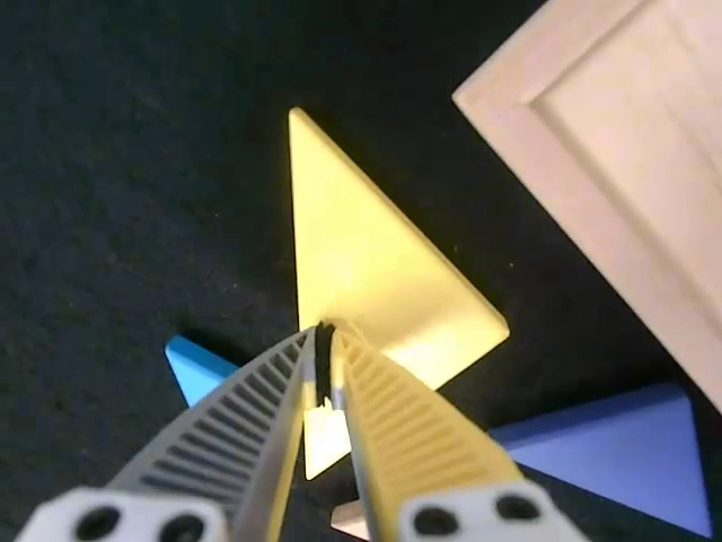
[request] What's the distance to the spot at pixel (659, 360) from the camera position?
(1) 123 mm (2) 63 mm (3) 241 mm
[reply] 1
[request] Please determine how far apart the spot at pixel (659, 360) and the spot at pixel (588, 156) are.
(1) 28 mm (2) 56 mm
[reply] 2
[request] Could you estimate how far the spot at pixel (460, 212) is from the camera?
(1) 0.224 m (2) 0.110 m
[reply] 2
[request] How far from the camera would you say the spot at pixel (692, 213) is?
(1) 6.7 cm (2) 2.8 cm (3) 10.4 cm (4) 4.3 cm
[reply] 3
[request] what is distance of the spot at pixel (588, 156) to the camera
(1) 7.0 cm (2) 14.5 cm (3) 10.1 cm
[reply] 3
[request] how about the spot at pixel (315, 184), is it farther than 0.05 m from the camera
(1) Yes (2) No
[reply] 1
